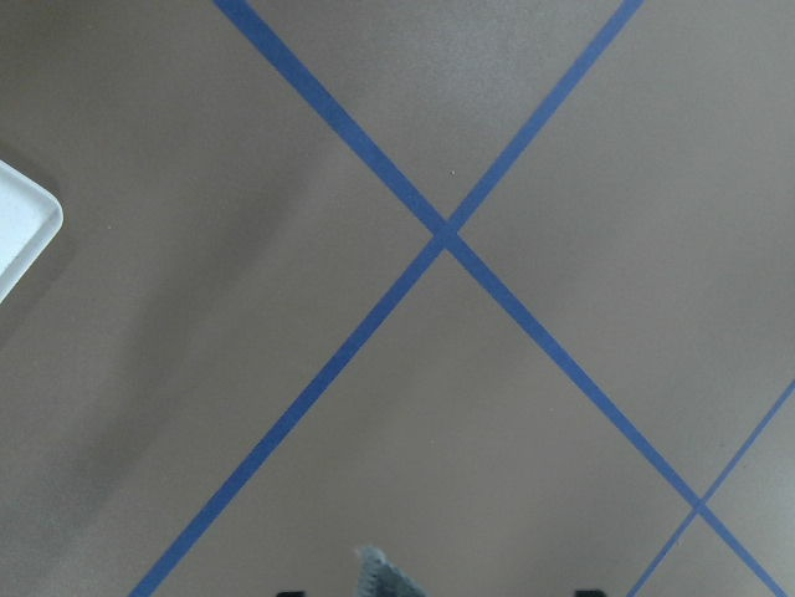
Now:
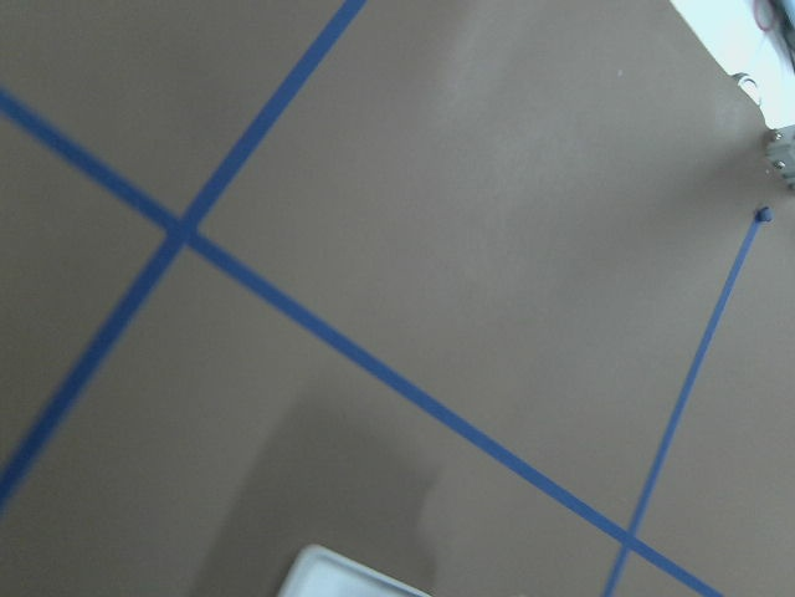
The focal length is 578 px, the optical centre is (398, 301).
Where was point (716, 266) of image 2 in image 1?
out of view
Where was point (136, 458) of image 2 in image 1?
out of view
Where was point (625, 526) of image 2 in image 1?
[447, 215]
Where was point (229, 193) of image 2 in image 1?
out of view
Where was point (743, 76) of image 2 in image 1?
out of view
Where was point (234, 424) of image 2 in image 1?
out of view
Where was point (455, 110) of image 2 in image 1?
out of view
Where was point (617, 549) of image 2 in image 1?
[428, 243]
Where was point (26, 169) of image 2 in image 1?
out of view
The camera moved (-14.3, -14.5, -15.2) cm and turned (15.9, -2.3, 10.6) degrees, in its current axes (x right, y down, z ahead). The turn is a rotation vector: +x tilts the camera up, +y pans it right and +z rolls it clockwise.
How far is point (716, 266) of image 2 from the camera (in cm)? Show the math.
Match in image 1: out of view, so can't triangulate
Depth by eye ≈ 51.5 cm
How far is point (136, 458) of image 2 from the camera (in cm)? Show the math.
Match in image 1: out of view, so can't triangulate
Depth by eye ≈ 30.6 cm
